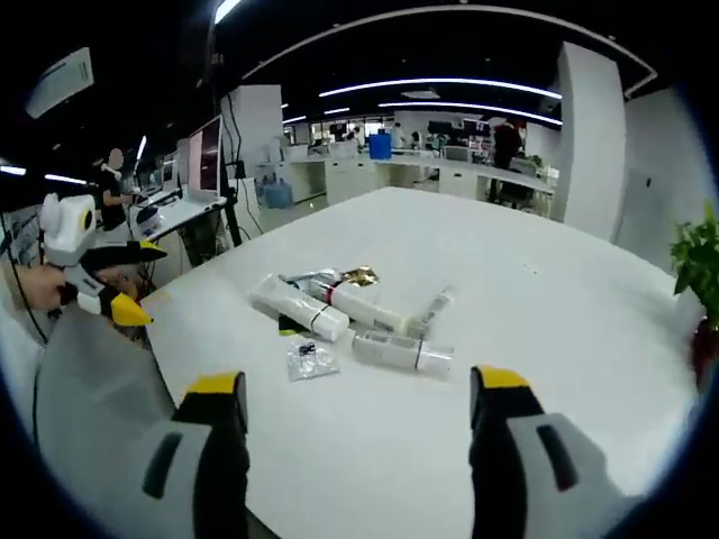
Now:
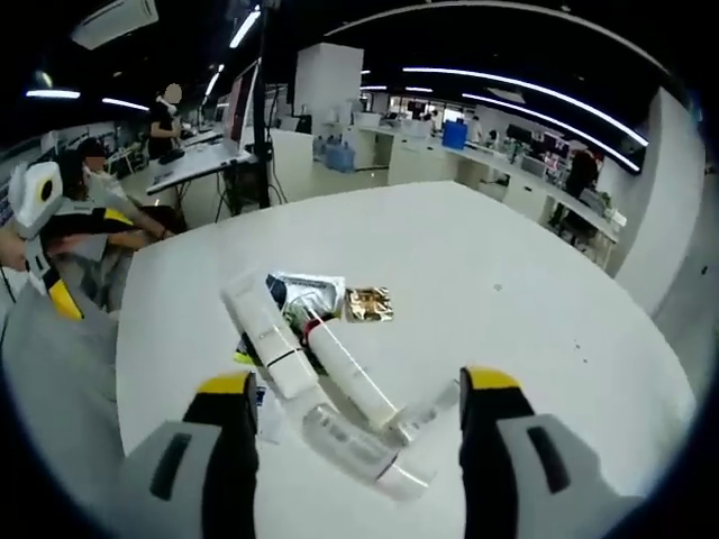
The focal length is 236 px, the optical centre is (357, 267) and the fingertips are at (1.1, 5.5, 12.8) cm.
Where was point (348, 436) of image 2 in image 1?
[386, 339]
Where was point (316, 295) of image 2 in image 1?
[321, 280]
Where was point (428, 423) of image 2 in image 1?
[432, 318]
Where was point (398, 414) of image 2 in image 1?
[410, 318]
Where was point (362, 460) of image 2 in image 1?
[402, 349]
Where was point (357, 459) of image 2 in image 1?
[399, 349]
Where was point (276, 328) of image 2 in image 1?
[304, 302]
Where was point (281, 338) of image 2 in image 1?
[309, 307]
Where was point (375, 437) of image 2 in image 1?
[402, 336]
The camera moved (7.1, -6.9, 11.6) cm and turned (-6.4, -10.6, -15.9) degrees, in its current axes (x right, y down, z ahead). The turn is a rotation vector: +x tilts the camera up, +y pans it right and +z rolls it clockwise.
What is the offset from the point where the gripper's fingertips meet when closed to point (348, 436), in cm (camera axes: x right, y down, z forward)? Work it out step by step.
In image 1: (386, 339)
Lens distortion: too large to triangulate
Depth by eye ≈ 15.7 cm
Right of the camera ≈ -0.7 cm
Down from the camera ≈ 13.8 cm
Offset = (right, down, depth) − fingertips = (-0.7, 13.8, 15.7) − (1.1, 5.5, 12.8) = (-1.8, 8.3, 2.9) cm
Between the fingers? no
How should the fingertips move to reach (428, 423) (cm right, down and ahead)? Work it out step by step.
In image 1: (432, 318)
Lens distortion: too large to triangulate
Depth by eye ≈ 16.8 cm
Right of the camera ≈ 6.3 cm
Down from the camera ≈ 13.8 cm
Offset = (right, down, depth) − fingertips = (6.3, 13.8, 16.8) − (1.1, 5.5, 12.8) = (5.2, 8.3, 4.0) cm
Between the fingers? no
